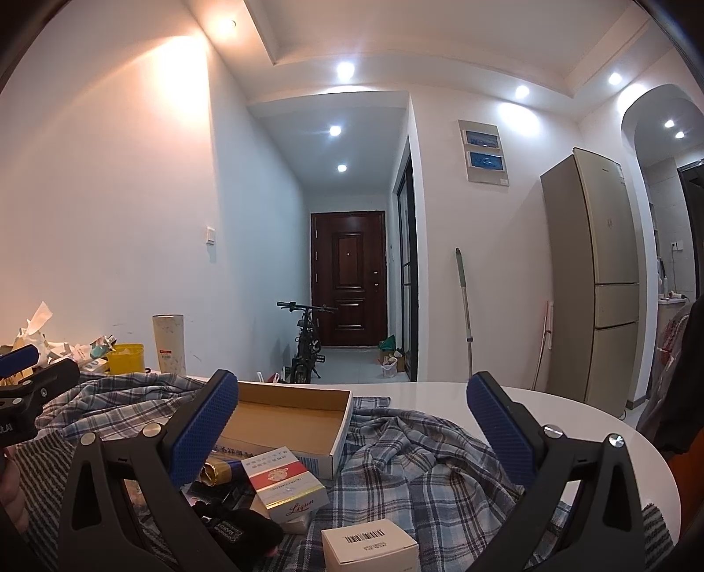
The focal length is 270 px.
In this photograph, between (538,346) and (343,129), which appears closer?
(538,346)

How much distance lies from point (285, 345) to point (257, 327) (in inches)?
33.44

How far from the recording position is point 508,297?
1.535 meters

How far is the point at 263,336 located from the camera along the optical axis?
2.268 m

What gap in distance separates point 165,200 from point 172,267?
31.8 centimetres

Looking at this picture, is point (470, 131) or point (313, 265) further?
point (313, 265)

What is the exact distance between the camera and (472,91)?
152.3cm

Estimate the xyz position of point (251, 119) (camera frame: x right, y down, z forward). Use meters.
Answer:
(-0.810, -1.419, 1.760)

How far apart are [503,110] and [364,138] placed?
1.407 meters

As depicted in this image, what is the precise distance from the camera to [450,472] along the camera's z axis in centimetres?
24.7

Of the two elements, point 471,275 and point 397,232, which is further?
point 397,232

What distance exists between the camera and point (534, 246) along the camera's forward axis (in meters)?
1.522

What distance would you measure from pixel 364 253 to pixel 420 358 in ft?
9.118

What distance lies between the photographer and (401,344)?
332.7 centimetres

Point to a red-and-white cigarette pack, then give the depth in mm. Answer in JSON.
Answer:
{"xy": [286, 486], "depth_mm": 188}

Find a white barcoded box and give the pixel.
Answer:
(370,548)

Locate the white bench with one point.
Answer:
[587, 416]

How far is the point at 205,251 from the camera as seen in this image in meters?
1.354

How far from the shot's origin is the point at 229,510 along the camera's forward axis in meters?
0.151

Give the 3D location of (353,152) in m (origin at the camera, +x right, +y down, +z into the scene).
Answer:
(0.029, -1.585, 2.743)
